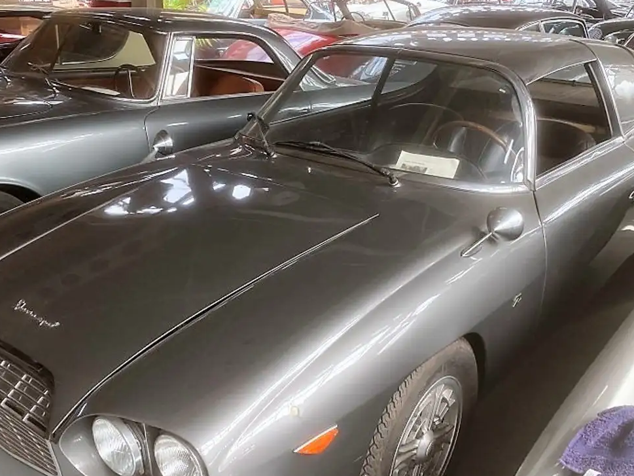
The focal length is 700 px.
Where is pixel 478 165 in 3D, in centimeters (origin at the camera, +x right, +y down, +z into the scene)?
(55, -24, 235)

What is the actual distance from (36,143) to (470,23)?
475 cm

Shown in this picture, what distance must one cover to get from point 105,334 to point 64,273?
0.35 m

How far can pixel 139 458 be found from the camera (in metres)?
1.53

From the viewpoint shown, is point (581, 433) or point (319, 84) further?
point (319, 84)

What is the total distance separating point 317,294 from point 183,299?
0.34m

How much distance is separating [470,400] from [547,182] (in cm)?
80

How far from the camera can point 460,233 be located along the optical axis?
2069mm

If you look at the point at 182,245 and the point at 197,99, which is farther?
the point at 197,99

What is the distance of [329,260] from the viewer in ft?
6.28

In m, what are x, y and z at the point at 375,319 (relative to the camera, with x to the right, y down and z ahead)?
(0.14, 0.20, 1.72)

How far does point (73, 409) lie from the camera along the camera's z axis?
1543 millimetres

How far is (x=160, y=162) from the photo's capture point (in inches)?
108

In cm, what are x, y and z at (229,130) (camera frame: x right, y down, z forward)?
(-48, -59, 388)

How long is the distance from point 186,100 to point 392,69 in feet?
4.32

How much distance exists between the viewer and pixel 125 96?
144 inches

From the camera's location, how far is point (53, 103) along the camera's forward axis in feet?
11.8

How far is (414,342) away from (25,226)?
130 cm

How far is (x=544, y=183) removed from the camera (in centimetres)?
238

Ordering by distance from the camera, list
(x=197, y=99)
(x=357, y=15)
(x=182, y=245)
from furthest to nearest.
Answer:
(x=357, y=15)
(x=197, y=99)
(x=182, y=245)

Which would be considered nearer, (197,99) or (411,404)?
(411,404)

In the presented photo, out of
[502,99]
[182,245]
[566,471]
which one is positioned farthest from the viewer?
[502,99]

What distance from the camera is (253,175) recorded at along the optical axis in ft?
8.15
